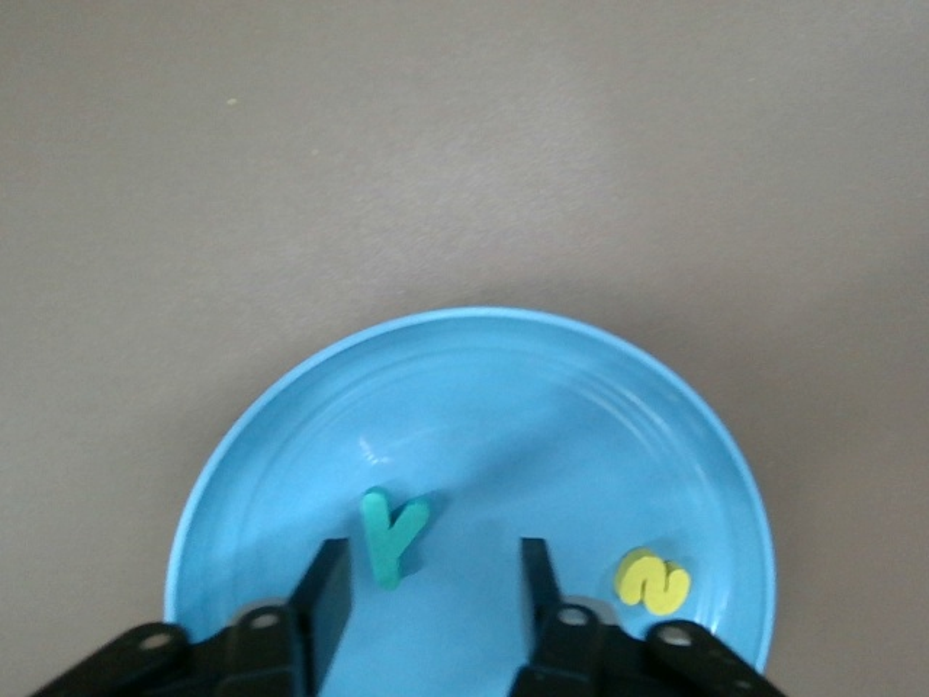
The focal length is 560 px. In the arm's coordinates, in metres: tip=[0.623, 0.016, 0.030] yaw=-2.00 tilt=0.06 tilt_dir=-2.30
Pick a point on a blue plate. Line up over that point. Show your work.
Blue plate: pixel (479, 392)
Going straight down, the gripper lands at: (434, 525)
Offset right in the image ~ 0.016 m
Offset up in the image ~ 0.047 m
Image right, in the arm's axes = (cos(yaw), sin(yaw)) = (cos(-2.00), sin(-2.00)) = (-0.416, -0.909)
Image up, in the arm's axes = (-sin(yaw), cos(yaw)) = (0.909, -0.416)
Move = offset right * image right + offset up * image up = 0.016 * (-0.416, -0.909) + 0.047 * (0.909, -0.416) = (0.036, -0.034) m
New position = tip + move = (0.623, 0.016) + (0.036, -0.034) = (0.659, -0.018) m
Length of the move = sqrt(0.036**2 + (-0.034)**2) = 0.050 m
Lined up to begin with (within 0.02 m)? 0.050 >= 0.02, so no
